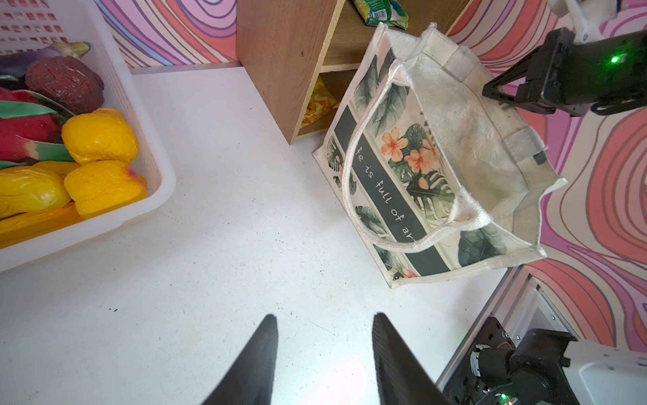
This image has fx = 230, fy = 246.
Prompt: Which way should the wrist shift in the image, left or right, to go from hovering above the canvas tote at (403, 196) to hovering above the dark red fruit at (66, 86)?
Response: Left

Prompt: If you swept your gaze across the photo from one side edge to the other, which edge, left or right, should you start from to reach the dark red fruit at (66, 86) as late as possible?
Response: Right

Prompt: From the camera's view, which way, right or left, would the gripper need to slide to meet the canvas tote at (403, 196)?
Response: Right

